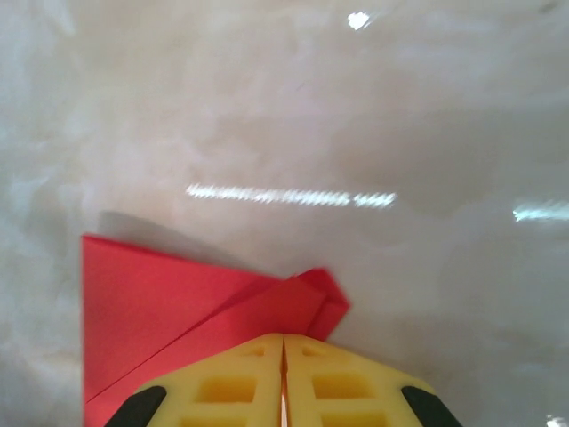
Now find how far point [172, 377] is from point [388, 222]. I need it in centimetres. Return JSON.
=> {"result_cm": 5.6}
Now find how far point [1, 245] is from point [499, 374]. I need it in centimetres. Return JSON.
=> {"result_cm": 17.2}
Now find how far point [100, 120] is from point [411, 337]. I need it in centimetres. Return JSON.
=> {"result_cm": 11.0}
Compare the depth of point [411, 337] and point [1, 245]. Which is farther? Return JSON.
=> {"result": "point [1, 245]"}
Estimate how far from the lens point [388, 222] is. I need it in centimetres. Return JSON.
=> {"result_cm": 8.1}
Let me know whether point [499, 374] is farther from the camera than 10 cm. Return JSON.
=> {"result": false}
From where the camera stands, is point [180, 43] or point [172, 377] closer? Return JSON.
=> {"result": "point [172, 377]"}
